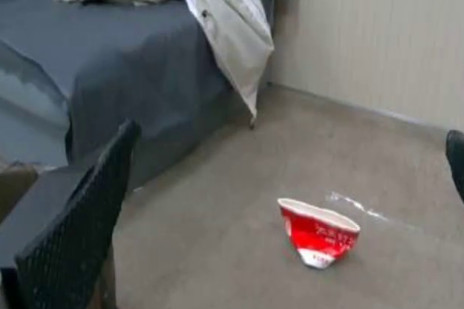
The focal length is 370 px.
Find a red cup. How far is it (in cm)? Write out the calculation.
Position in the image: (323, 234)
Opposite edges: (285, 227), (352, 247)
Size in the image = √((352 − 285)² + (247 − 227)²) = 70 px
Real size ≈ 13.1 cm
Depth = focal length × real size / size in the image = 370 × 13.1 / 70 = 69.2 cm
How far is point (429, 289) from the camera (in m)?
0.662
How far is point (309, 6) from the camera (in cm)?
120.8
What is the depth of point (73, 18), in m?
0.851
